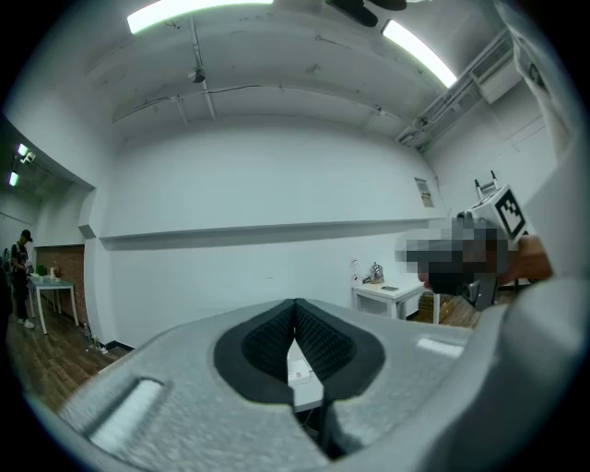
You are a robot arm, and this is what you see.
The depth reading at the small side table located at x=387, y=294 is 3.1 feet.
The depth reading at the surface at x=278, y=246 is 4.7 feet.
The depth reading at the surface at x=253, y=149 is 4.8 feet.
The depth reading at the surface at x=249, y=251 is 4.5 feet.
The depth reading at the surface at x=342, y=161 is 5.3 feet.
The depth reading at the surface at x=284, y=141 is 5.1 feet.
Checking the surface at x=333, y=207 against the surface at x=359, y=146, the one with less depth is the surface at x=333, y=207.
